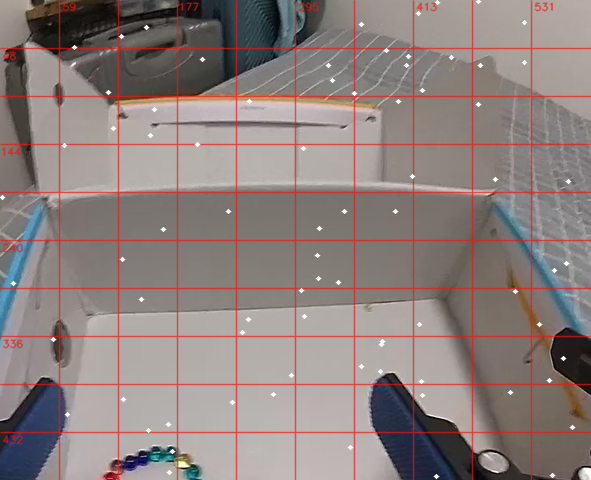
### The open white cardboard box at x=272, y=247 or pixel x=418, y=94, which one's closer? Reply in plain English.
Between pixel x=418, y=94 and the open white cardboard box at x=272, y=247, the lens is nearest to the open white cardboard box at x=272, y=247.

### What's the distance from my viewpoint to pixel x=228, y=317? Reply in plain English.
Pixel x=228, y=317 lies at roughly 12.2 in from the camera.

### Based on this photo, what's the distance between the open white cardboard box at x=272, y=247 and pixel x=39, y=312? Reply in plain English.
The open white cardboard box at x=272, y=247 and pixel x=39, y=312 sit about 6.4 in from each other.

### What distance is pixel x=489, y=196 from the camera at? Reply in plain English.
From the lens, pixel x=489, y=196 is about 11.3 in away.

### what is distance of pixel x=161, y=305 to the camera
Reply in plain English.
Pixel x=161, y=305 is at a depth of 11.8 in.

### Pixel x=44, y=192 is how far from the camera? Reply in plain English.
The distance from the camera to pixel x=44, y=192 comes out to 8.6 in.

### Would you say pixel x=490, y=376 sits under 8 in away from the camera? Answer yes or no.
no

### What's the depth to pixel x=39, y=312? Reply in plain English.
The depth of pixel x=39, y=312 is 7.7 in.

